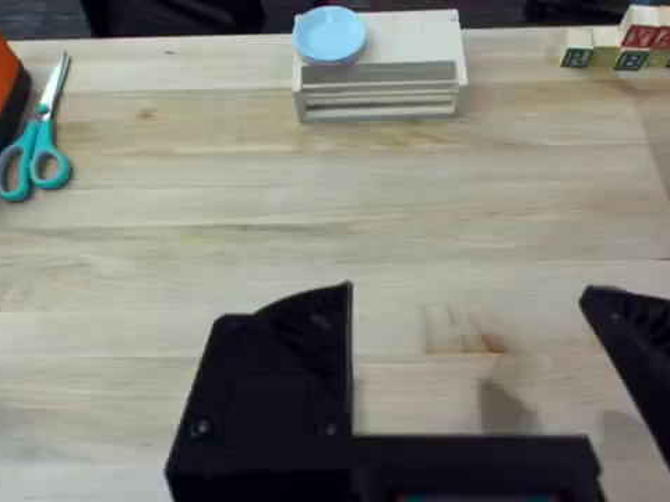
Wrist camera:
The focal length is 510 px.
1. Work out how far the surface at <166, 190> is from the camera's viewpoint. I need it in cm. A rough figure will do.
56 cm
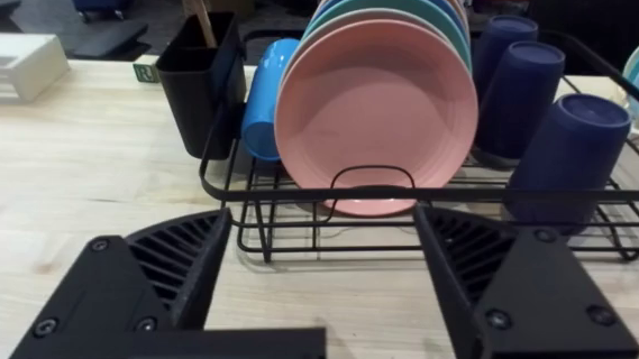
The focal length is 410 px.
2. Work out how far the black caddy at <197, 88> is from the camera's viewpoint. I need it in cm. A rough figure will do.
35 cm
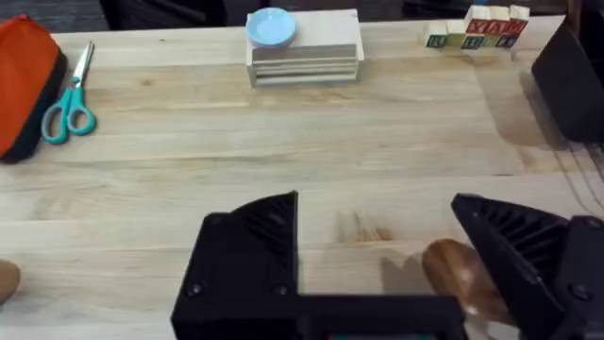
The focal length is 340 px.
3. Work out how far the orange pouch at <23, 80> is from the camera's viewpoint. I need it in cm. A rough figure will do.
53 cm
